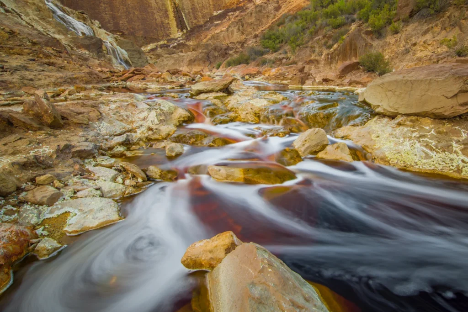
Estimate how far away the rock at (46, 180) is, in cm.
268.0
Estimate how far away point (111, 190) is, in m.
2.773
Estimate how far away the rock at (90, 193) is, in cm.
259.5
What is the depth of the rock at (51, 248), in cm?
185.1
